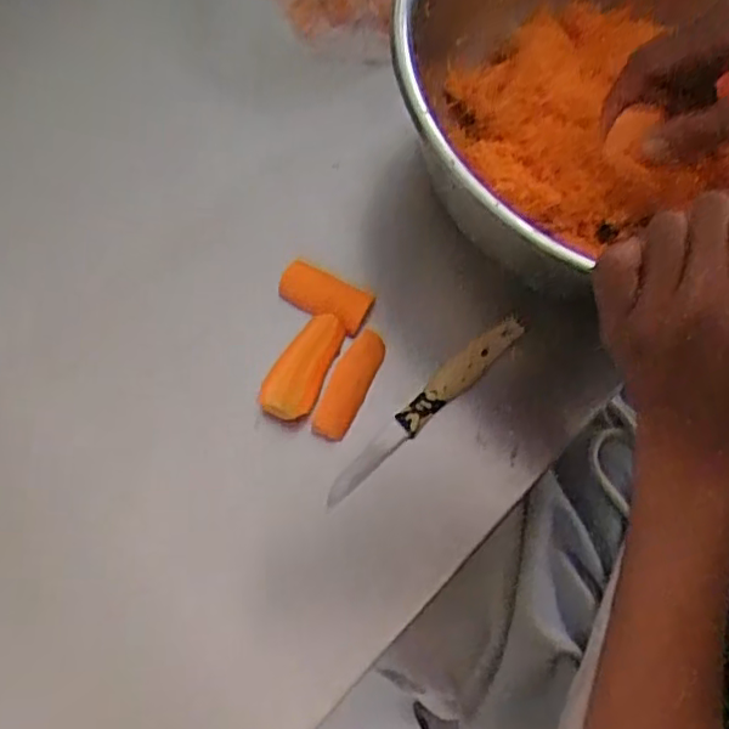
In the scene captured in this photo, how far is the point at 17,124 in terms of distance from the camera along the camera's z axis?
0.700m

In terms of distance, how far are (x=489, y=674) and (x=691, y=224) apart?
0.302 metres

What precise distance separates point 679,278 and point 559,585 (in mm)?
231

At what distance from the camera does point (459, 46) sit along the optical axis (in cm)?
47.0

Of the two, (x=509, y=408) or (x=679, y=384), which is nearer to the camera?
(x=679, y=384)

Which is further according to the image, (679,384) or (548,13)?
(548,13)

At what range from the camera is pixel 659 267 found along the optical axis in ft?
1.070

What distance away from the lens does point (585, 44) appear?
50.2cm

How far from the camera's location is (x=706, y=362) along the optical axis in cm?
32.9

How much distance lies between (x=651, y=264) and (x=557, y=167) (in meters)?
0.169

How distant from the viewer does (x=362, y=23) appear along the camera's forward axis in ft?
1.697

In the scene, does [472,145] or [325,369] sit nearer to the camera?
[325,369]

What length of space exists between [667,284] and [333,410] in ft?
0.645

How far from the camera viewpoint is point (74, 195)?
0.681 m

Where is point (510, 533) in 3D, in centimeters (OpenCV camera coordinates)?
(9.5, 11.0, 47.9)

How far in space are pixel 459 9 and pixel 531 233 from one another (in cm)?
18.9

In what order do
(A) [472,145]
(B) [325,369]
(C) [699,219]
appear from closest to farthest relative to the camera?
(C) [699,219] → (B) [325,369] → (A) [472,145]

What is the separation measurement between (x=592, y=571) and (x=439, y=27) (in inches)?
13.82

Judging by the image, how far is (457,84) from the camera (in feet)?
1.590

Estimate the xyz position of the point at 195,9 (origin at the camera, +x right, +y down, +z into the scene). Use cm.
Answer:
(-11.9, -25.0, 52.1)

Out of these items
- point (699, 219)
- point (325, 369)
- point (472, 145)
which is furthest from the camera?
point (472, 145)

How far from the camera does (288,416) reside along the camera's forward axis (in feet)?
1.379

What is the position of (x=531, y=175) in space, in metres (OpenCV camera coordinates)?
(0.106, -0.120, 0.471)
